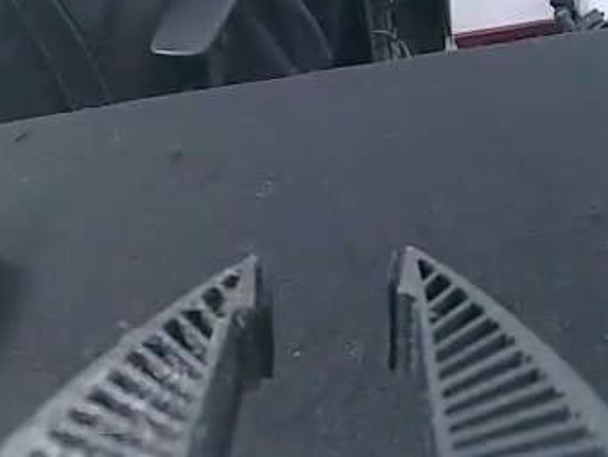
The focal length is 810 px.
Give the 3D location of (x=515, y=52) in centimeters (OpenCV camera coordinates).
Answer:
(11.0, -9.1, 41.4)

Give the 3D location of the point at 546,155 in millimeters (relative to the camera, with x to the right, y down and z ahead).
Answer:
(105, -32, 351)

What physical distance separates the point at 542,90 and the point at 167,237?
0.190 metres

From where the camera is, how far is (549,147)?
0.353 m

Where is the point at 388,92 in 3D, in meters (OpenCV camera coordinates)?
(0.043, -0.069, 0.407)

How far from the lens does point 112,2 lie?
25.61 inches

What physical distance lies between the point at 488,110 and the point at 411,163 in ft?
0.170

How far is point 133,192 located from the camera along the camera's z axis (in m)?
0.383

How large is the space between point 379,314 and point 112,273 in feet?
0.381

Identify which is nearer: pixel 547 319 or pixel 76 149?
pixel 547 319

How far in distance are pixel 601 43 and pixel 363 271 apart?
0.190m

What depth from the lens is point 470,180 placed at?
34.8cm

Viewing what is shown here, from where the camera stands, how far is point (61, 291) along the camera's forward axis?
1.125ft

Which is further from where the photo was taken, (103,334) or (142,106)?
(142,106)

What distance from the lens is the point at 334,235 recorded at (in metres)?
0.337

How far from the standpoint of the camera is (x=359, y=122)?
1.285ft

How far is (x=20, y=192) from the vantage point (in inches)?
15.71

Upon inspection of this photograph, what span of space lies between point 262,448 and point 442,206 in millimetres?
126

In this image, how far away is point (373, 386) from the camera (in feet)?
0.920

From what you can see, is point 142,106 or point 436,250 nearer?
point 436,250

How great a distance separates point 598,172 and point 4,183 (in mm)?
278
